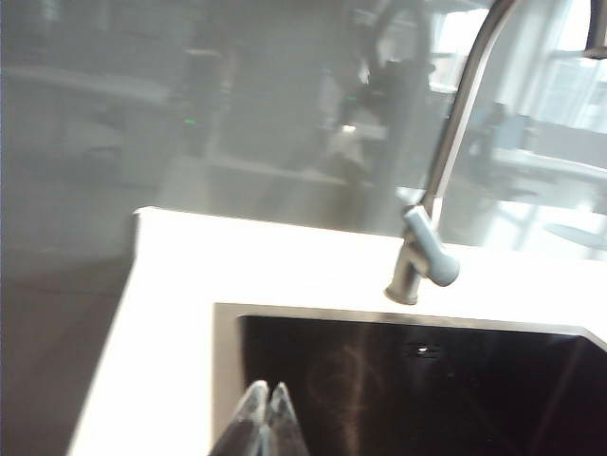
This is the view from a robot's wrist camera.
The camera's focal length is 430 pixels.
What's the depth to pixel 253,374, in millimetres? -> About 449 millimetres.
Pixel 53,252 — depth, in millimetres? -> It's 521 millimetres away.
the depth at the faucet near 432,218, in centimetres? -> Its depth is about 51.4 centimetres.
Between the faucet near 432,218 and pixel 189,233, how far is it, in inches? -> I get 12.1 inches.
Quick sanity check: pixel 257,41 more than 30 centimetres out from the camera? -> Yes
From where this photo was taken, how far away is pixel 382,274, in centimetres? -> The depth is 61.7 centimetres.
